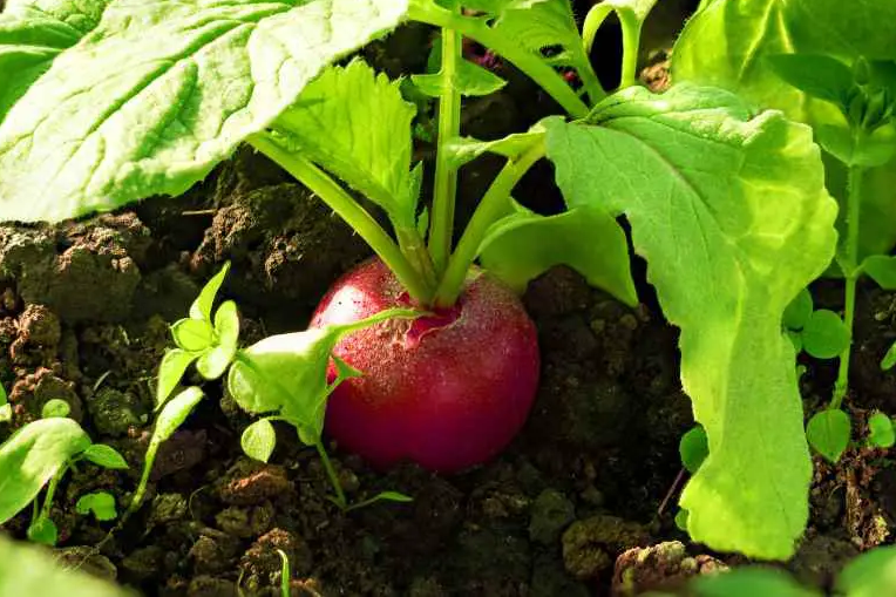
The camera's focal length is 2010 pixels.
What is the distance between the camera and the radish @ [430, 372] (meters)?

About 0.290 meters from the camera.

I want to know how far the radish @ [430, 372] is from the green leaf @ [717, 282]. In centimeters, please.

The distance is about 5.0 centimeters.

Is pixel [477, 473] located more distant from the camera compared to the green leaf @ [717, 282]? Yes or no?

Yes.

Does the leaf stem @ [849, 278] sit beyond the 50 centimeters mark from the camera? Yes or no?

No.

